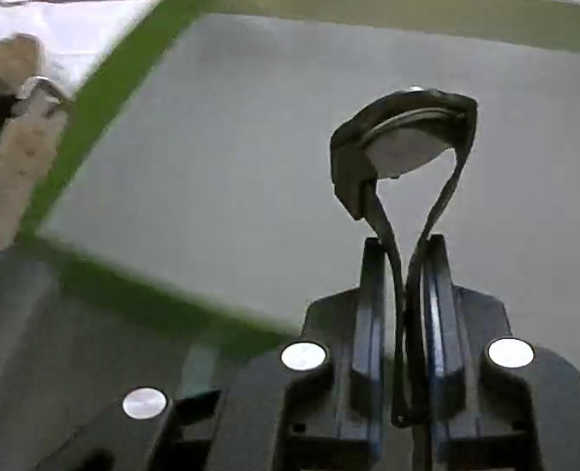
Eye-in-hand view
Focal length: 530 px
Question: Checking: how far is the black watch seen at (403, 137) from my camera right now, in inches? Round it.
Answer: 5 inches.

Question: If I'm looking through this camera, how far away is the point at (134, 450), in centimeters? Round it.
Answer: 7 centimeters.

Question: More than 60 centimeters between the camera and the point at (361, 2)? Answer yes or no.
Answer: No.

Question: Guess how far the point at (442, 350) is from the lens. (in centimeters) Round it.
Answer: 9 centimeters.

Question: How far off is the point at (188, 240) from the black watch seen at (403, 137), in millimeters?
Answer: 175 millimeters.

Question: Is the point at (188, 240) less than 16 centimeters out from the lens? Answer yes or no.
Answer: No.

